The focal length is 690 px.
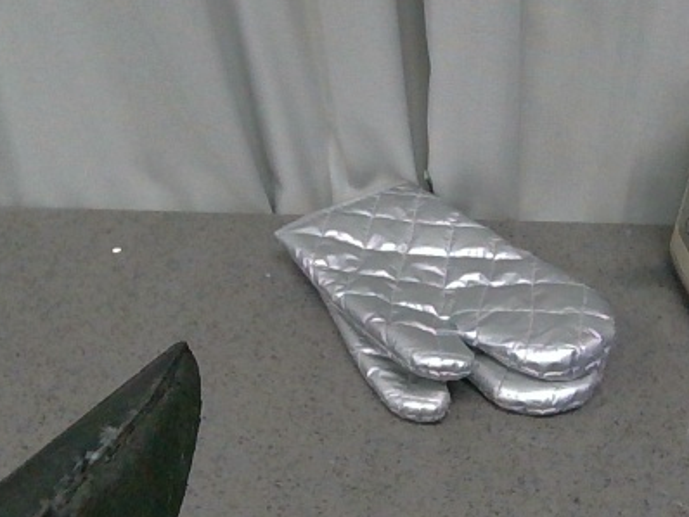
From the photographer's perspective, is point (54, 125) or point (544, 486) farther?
point (54, 125)

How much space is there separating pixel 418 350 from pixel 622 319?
199mm

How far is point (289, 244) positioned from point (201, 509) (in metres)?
0.227

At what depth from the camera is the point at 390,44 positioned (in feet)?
1.877

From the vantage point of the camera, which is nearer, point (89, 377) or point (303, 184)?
point (89, 377)

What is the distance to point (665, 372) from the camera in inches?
19.33

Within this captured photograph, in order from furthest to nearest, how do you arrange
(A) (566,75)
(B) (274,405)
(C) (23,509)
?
(A) (566,75), (B) (274,405), (C) (23,509)

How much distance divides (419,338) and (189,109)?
31.7 centimetres

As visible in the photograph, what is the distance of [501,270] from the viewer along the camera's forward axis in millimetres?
534

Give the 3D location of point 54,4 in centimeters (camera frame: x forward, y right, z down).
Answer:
(59.1, -24.0, -21.3)

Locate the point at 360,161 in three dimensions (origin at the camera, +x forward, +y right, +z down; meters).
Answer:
(0.644, 0.016, -0.091)

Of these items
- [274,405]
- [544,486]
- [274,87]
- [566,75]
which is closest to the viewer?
[544,486]

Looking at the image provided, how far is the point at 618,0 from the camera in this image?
0.537 meters

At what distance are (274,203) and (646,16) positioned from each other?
1.249ft

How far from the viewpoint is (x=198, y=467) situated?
1.444ft

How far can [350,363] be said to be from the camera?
1.685 feet

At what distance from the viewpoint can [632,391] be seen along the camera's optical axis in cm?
47.6

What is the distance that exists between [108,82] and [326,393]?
1.138 feet

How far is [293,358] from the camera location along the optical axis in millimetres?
521

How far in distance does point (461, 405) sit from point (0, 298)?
1.256 feet

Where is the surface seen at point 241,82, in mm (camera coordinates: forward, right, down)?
(625, -91, -158)

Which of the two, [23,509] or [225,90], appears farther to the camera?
[225,90]

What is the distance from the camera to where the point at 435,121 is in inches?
23.58
